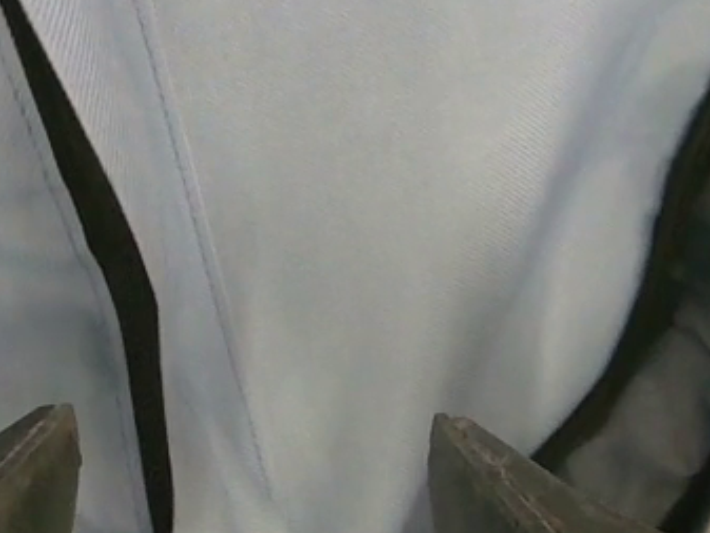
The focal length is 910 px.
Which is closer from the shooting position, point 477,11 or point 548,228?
point 477,11

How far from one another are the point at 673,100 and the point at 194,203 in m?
0.156

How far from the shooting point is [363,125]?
223mm

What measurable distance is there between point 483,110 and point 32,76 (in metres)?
0.112

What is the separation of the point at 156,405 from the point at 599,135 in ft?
0.481

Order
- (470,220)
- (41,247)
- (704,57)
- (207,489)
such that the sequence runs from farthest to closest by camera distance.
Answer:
(704,57)
(470,220)
(207,489)
(41,247)

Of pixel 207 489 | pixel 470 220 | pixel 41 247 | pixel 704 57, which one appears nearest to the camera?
pixel 41 247

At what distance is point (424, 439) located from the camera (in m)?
0.254

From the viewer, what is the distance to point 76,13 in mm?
185

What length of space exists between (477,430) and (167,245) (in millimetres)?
98

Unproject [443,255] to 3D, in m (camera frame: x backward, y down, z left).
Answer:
(-0.243, -0.002, -0.022)

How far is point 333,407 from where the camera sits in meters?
0.234

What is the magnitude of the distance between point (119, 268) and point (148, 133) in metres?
0.031

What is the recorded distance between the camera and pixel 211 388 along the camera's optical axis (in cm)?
21.6

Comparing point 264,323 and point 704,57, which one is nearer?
point 264,323

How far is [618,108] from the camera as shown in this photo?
10.60 inches

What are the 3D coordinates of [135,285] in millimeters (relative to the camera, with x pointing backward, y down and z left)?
(-202, 4, 50)

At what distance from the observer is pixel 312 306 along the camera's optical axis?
22.6 centimetres

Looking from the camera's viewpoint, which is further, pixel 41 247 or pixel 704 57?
pixel 704 57

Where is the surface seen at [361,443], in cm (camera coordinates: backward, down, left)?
(-24.1, 4.7, -0.1)

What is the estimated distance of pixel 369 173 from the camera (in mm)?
227

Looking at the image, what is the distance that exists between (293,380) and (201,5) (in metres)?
0.092

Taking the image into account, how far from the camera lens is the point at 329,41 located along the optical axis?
0.213 m
